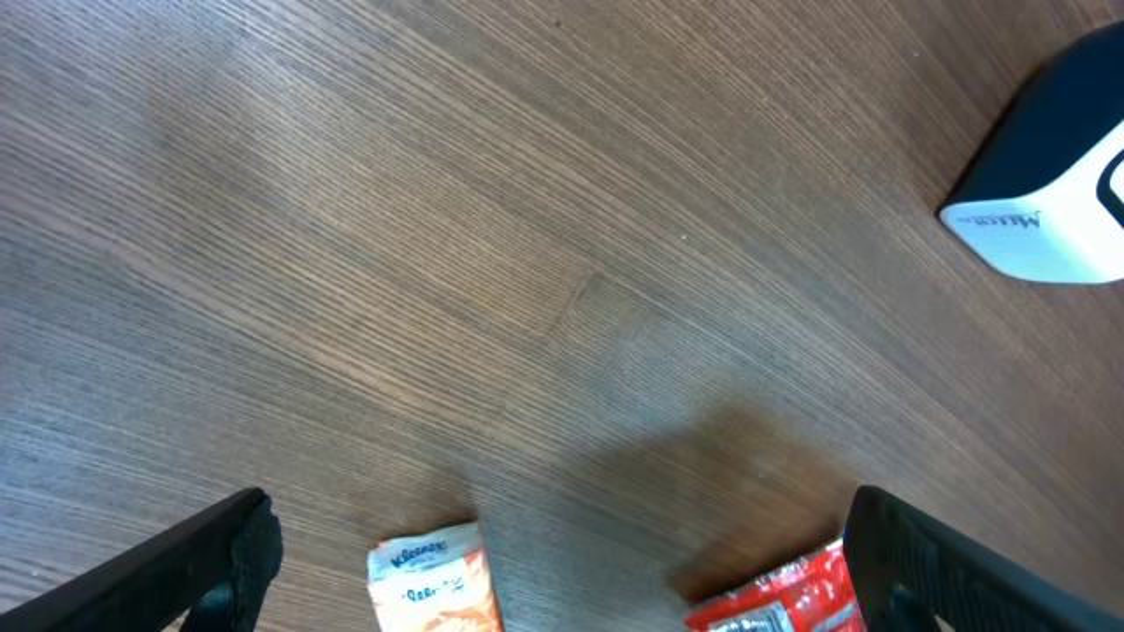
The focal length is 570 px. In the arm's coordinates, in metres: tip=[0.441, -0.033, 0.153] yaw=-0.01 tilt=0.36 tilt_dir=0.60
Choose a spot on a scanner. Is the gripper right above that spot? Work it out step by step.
Scanner: at (1054, 193)
Where the gripper would land: (449, 303)
Gap right in the picture ≈ 0.270 m
Gap up in the picture ≈ 0.049 m
Picture right, in the arm's axes = (cos(yaw), sin(yaw)) = (cos(-0.01), sin(-0.01)) = (1.000, -0.010)
Picture up, in the arm's axes = (-sin(yaw), cos(yaw)) = (0.010, 1.000)
Move = gap right * picture right + gap up * picture up = 0.270 * (1.000, -0.010) + 0.049 * (0.010, 1.000) = (0.270, 0.046) m
Goal = tip + move = (0.441, -0.033) + (0.270, 0.046) = (0.711, 0.013) m
Length of the move = sqrt(0.270^2 + 0.046^2) = 0.274 m
Lined up (within 0.02 m)? 0.274 >= 0.02, so no
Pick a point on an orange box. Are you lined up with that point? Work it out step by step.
Orange box: at (431, 580)
Where the gripper would land: (449, 303)
Gap right in the picture ≈ -0.017 m
Gap up in the picture ≈ -0.117 m
Picture right, in the arm's axes = (cos(yaw), sin(yaw)) = (cos(-0.01), sin(-0.01)) = (1.000, -0.010)
Picture up, in the arm's axes = (-sin(yaw), cos(yaw)) = (0.010, 1.000)
Move = gap right * picture right + gap up * picture up = -0.017 * (1.000, -0.010) + (-0.117) * (0.010, 1.000) = (-0.018, -0.117) m
Goal = tip + move = (0.441, -0.033) + (-0.018, -0.117) = (0.423, -0.150) m
Length of the move = sqrt((-0.018)^2 + (-0.117)^2) = 0.118 m
Lined up (within 0.02 m)? 0.118 >= 0.02, so no
